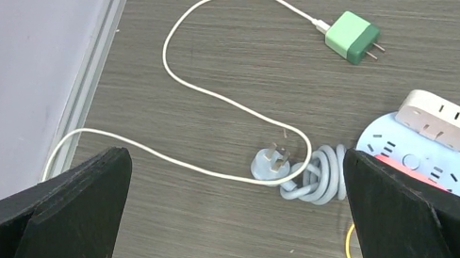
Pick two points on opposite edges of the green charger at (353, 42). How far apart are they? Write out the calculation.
Actual size ≈ 4.5 cm
Edge pixels: (343, 57), (369, 22)
Size in the image = sqrt((369 - 343)^2 + (57 - 22)^2) = 44 px
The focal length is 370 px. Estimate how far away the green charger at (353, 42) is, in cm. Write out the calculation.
Depth = focal length * actual size / size in the image = 370 * 4.5 / 44 = 37.8 cm
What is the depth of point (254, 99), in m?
0.414
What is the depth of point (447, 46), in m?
0.394
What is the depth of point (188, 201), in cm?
39.0
